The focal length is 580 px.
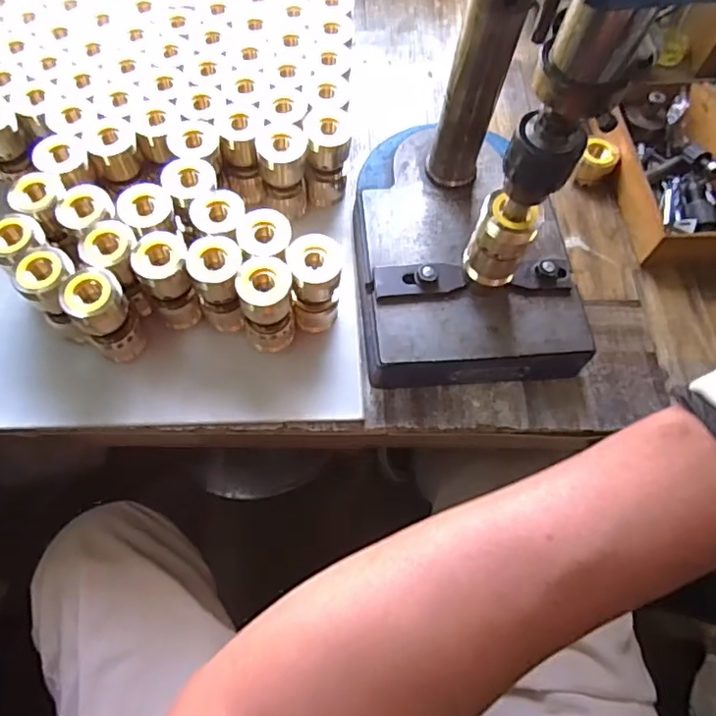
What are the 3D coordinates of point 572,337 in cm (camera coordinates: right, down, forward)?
(16.8, -1.8, 46.8)

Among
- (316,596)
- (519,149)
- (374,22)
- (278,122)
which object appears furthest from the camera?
(374,22)

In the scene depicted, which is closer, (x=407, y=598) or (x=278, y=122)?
(x=407, y=598)

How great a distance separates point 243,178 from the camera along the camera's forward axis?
20.96 inches

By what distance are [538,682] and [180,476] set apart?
783mm

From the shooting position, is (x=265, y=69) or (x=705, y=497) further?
(x=265, y=69)

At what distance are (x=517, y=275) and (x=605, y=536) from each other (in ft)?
0.92

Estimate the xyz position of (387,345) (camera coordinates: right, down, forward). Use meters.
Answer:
(0.022, -0.012, 0.456)

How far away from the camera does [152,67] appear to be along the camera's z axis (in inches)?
19.68

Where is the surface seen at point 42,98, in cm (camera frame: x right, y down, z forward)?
(-28.0, -23.0, 48.3)

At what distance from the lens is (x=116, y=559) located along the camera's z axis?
555 mm

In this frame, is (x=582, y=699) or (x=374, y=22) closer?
(x=582, y=699)

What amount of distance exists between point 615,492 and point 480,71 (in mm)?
316

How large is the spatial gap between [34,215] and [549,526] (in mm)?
420

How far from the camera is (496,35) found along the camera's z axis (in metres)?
0.39

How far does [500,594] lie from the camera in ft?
0.79

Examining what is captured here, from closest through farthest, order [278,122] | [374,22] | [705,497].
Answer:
[705,497], [278,122], [374,22]

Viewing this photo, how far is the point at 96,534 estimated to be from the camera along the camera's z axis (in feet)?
1.83

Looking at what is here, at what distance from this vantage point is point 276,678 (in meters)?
0.24

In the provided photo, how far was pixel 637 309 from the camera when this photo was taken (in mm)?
536

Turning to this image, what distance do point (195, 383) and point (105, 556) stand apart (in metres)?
0.21

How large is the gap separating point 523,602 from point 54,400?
394mm

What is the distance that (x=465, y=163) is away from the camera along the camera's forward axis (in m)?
0.50
